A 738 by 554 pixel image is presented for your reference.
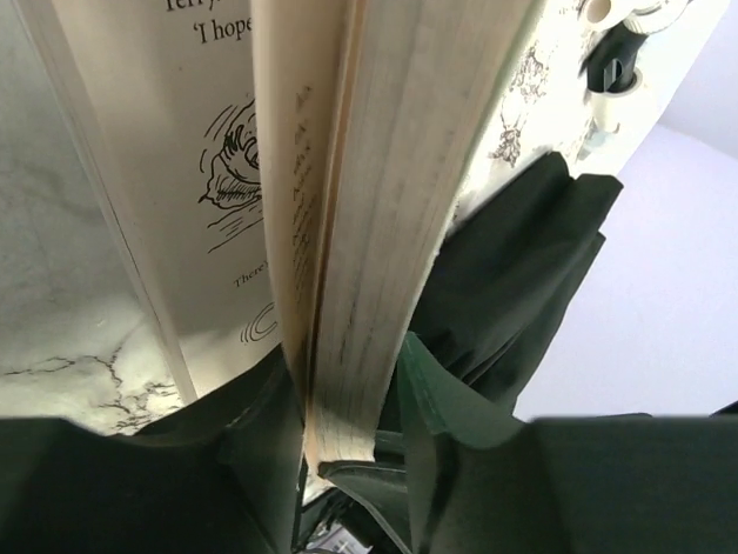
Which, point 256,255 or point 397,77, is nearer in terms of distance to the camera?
point 397,77

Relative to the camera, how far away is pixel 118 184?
10.1 centimetres

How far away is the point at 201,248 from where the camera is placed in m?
0.13

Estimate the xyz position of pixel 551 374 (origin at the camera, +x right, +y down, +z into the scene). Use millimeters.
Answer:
(347, 185, 864)

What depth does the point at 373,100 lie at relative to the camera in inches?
2.80

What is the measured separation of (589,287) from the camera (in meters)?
0.86

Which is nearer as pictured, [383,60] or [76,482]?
[76,482]

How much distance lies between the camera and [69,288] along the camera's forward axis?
0.351 feet

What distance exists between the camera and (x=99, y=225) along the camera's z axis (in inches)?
4.08

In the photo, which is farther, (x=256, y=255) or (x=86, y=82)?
(x=256, y=255)

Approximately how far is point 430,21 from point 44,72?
0.07 metres

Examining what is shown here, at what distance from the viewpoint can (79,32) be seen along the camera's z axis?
0.260 feet

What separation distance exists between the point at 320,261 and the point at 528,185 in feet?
0.98

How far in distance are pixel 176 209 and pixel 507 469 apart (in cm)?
10.5

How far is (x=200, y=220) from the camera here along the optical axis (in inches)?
5.00

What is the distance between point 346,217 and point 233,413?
0.04m

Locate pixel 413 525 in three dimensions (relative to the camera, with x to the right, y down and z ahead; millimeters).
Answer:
(10, 57, 105)
